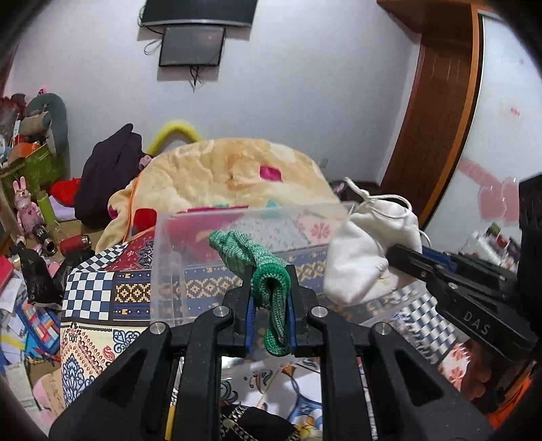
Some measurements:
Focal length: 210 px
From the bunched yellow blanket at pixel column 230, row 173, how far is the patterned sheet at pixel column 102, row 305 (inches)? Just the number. 23.0
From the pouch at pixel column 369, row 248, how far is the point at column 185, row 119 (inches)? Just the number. 57.5
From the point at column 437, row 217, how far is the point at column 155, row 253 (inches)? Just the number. 59.5
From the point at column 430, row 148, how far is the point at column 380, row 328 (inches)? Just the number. 85.9
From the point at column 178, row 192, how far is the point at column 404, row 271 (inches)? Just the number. 24.6
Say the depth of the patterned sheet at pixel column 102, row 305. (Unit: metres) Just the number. 0.167
